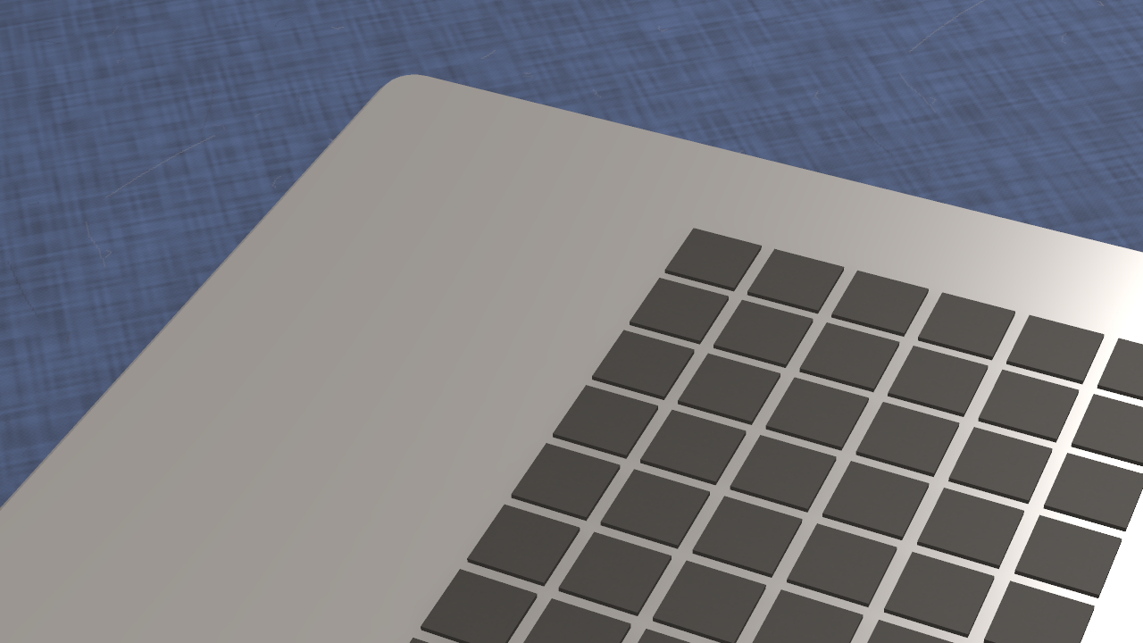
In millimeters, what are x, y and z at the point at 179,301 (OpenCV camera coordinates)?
(-87, -4, 544)

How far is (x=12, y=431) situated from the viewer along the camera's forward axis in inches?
20.15

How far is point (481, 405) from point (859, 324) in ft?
0.27

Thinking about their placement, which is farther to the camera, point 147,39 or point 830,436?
point 147,39

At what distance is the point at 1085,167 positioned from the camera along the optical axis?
575mm

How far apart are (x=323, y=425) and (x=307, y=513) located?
2.5cm

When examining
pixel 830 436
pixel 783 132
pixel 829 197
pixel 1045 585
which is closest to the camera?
pixel 1045 585

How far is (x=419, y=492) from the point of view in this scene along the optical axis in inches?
18.81

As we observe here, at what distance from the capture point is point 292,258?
1.757 ft

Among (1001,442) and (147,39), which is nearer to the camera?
(1001,442)

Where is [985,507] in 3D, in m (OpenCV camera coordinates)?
(0.079, 0.036, 0.470)

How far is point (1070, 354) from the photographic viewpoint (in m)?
0.50

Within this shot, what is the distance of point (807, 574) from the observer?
457mm

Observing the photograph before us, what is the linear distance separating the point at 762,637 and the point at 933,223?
0.431 feet

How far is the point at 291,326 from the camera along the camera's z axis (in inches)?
20.38

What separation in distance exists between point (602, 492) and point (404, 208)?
0.10 m

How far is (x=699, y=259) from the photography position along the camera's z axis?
1.740 feet

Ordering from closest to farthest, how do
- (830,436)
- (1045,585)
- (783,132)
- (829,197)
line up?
(1045,585)
(830,436)
(829,197)
(783,132)

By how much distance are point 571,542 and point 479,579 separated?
0.02 metres

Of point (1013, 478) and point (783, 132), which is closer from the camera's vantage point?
point (1013, 478)

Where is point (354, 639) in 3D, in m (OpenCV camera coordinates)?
(-0.040, 0.058, 0.448)

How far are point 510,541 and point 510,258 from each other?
0.09 m

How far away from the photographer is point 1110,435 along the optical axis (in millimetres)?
485
